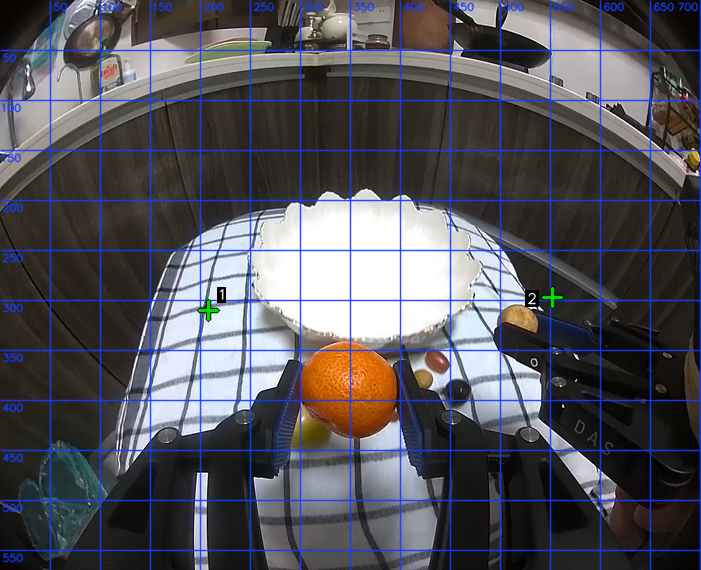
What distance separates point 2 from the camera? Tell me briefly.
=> 56.4 cm, roughly.
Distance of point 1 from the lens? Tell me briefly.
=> Its depth is about 32.7 cm.
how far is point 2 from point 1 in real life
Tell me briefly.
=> Around 77.1 cm, point to point.
